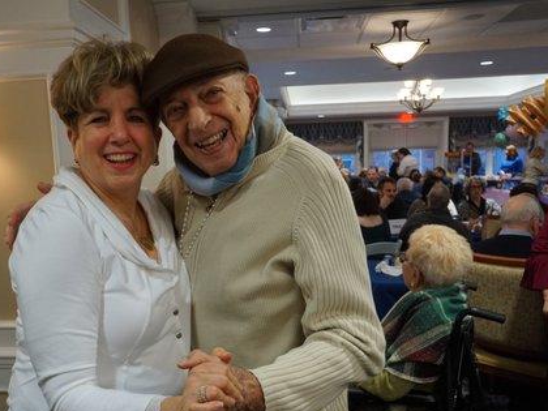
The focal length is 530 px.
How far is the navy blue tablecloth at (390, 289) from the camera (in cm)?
341.4
